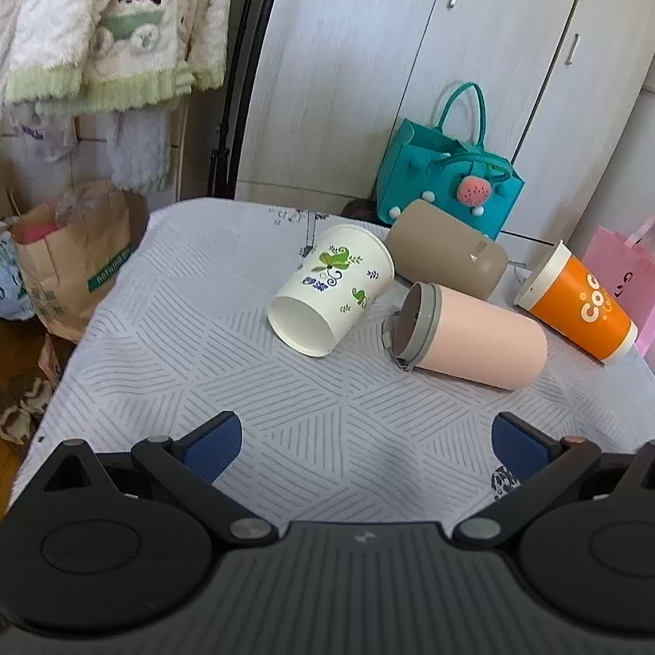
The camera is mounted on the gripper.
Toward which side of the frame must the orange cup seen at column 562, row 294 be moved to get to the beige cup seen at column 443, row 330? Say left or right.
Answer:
left
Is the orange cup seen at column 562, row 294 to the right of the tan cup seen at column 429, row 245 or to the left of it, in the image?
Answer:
right
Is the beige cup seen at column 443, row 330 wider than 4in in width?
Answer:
no
